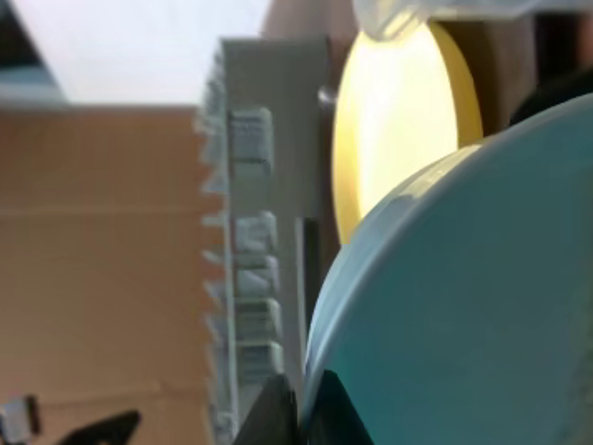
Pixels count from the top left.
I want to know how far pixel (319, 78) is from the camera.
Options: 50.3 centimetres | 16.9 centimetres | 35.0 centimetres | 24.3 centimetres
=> 50.3 centimetres
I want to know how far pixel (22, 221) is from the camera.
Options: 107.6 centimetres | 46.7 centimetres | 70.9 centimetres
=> 107.6 centimetres
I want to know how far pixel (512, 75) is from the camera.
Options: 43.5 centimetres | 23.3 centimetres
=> 23.3 centimetres
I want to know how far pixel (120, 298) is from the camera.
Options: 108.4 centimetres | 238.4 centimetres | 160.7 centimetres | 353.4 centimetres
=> 108.4 centimetres
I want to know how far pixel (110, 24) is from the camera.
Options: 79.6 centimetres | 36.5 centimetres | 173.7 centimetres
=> 79.6 centimetres
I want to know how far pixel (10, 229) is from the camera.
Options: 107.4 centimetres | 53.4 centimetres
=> 107.4 centimetres
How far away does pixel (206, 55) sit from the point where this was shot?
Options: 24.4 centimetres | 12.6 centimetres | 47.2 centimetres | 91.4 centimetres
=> 91.4 centimetres
